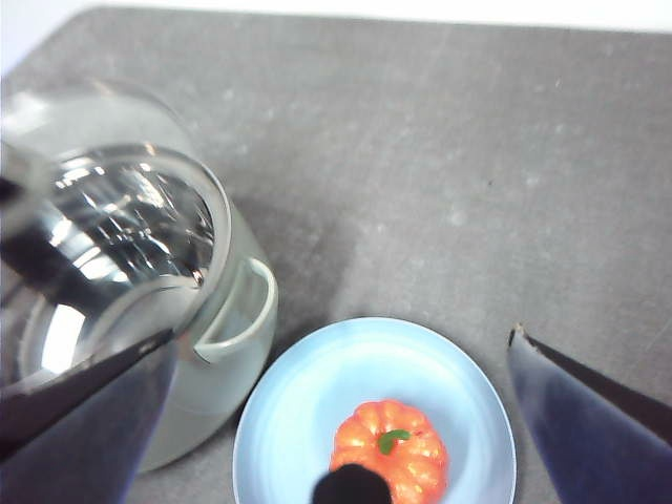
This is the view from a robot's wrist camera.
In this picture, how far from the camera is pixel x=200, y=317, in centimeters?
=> Roughly 29.1 cm from the viewpoint.
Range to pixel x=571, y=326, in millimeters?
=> Looks like 384 mm.
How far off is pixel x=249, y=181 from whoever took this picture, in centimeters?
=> It's about 53.4 cm away.
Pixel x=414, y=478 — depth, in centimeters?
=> 28.9 cm, roughly.
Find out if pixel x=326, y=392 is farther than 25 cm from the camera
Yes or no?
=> Yes
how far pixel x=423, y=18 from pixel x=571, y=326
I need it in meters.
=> About 0.479 m.
